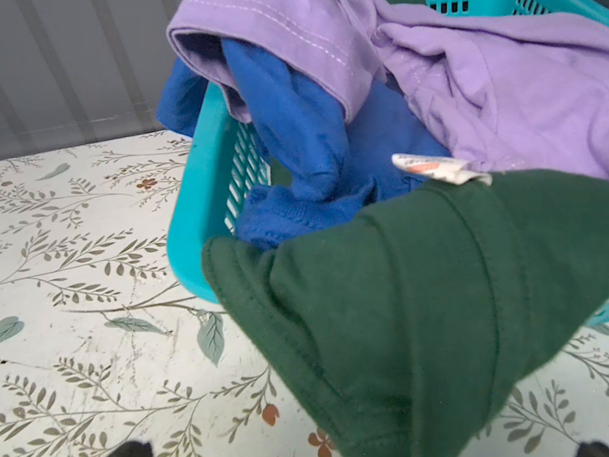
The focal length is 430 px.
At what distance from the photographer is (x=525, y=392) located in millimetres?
203

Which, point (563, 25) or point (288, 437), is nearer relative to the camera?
point (288, 437)

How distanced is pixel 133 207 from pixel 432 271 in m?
0.304

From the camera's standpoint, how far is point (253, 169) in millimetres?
229

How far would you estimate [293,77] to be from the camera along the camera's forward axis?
0.169 meters

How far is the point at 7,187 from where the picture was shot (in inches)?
15.85

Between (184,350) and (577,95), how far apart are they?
250 millimetres

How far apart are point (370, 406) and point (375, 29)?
25.9 centimetres

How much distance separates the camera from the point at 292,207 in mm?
150

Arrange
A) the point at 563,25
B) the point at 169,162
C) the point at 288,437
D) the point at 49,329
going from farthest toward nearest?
the point at 169,162
the point at 49,329
the point at 563,25
the point at 288,437

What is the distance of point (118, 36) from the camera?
41.9 cm

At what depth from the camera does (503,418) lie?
19.6 centimetres

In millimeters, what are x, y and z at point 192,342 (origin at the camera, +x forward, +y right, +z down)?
(259, -61, 60)

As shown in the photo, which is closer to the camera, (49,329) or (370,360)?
(370,360)

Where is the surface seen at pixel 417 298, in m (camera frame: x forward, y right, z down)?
(0.101, 0.028, 0.016)

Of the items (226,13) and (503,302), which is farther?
(226,13)

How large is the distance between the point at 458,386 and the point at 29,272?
12.29 inches

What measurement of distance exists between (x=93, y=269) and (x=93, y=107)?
0.208 meters

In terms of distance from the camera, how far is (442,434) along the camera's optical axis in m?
0.098

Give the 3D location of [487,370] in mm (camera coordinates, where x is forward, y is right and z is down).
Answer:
(98, 44, 32)

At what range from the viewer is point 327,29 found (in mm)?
179

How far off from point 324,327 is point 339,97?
0.302 ft

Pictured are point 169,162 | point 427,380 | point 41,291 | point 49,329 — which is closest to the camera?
point 427,380
